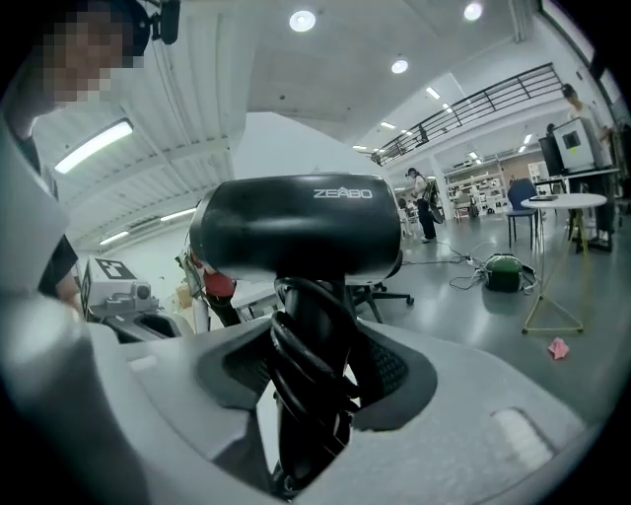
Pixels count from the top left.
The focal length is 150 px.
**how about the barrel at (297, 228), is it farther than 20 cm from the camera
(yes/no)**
No.

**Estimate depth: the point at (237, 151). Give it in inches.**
62.6

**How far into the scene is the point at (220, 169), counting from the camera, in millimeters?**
2493

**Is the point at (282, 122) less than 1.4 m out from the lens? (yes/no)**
No.

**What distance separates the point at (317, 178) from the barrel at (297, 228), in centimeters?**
3.7

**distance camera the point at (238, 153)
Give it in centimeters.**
161.7

